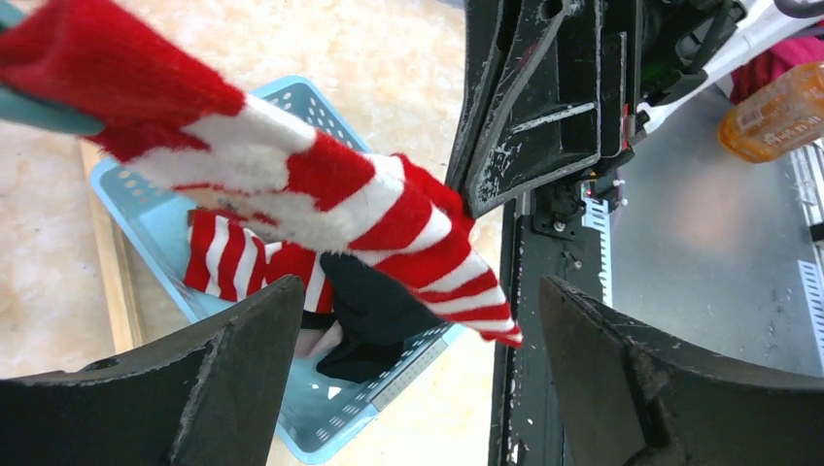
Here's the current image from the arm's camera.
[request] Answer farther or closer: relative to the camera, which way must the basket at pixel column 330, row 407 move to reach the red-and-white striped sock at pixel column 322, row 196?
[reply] Closer.
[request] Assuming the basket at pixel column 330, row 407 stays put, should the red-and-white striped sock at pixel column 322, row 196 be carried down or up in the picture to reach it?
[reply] Down.
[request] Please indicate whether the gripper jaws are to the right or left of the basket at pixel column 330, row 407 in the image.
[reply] Right.
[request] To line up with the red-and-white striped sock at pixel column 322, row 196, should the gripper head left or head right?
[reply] Left.
